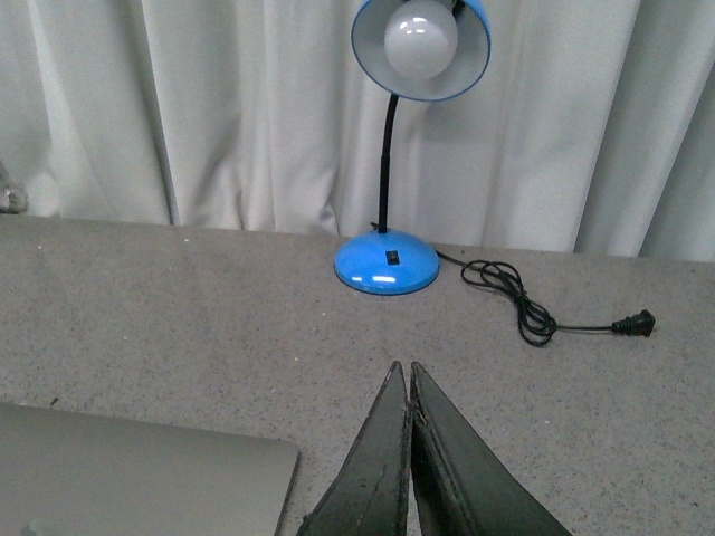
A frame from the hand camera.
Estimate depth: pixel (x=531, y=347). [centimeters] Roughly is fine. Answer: 46 cm
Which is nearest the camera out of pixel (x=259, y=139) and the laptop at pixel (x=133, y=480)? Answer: The laptop at pixel (x=133, y=480)
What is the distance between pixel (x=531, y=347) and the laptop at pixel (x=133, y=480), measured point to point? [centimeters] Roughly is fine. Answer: 38 cm
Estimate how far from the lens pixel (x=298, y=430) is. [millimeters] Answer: 377 mm
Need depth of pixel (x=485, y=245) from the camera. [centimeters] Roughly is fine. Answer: 65 cm
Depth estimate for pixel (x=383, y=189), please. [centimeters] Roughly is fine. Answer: 57 cm
